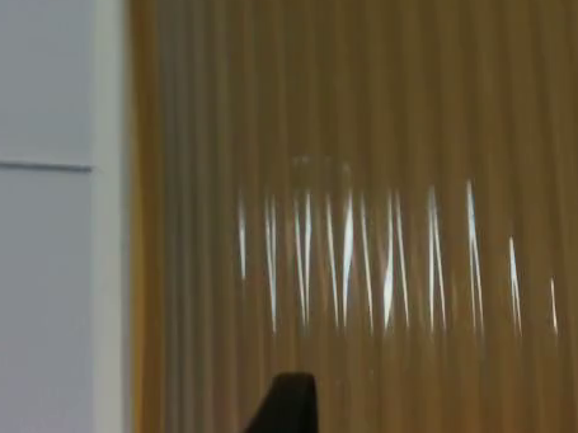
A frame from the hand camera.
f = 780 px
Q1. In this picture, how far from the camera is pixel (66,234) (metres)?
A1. Looks like 0.468 m.

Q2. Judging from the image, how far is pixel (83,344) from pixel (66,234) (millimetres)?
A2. About 69 mm apart.

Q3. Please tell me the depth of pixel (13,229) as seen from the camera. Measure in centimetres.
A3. Roughly 45.2 cm.

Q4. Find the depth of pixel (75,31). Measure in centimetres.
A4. Depth: 46.3 cm.

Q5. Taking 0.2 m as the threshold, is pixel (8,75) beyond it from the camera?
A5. yes

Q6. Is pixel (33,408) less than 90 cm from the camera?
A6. yes

